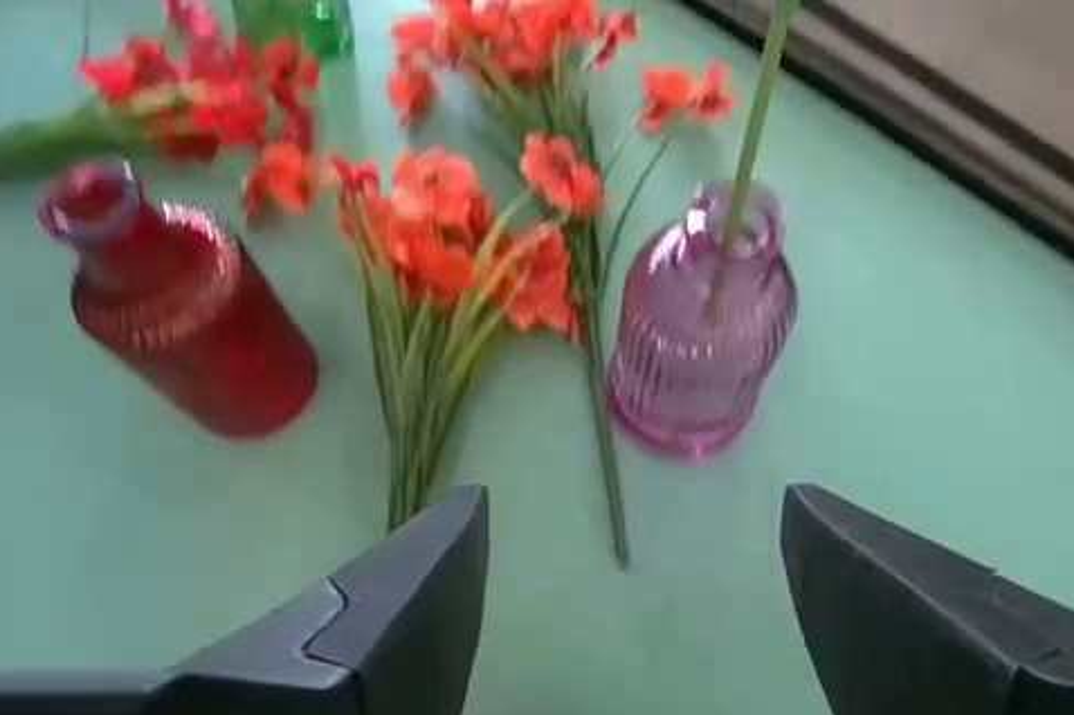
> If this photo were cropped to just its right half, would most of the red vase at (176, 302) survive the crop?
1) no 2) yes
1
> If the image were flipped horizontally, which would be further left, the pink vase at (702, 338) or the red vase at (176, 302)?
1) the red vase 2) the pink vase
2
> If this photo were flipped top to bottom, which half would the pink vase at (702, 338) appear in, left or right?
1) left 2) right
2
